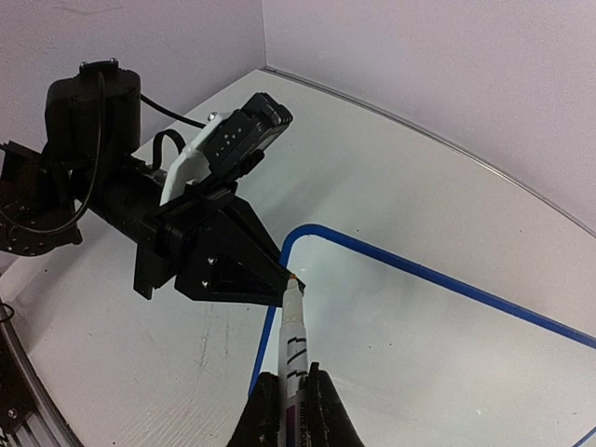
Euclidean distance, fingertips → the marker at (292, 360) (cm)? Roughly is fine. 1 cm
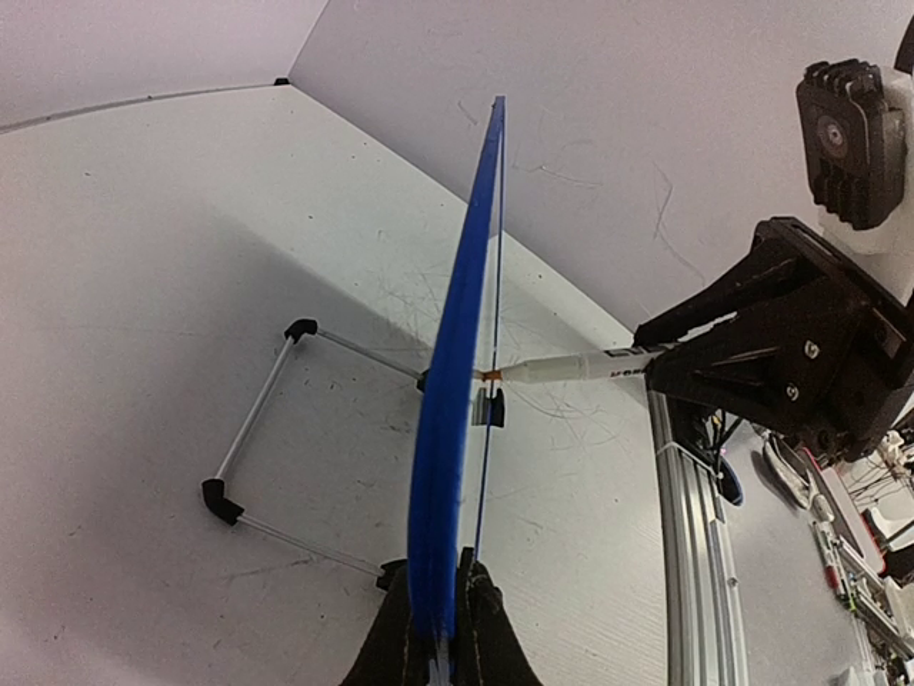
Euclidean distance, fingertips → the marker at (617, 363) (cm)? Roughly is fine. 10 cm
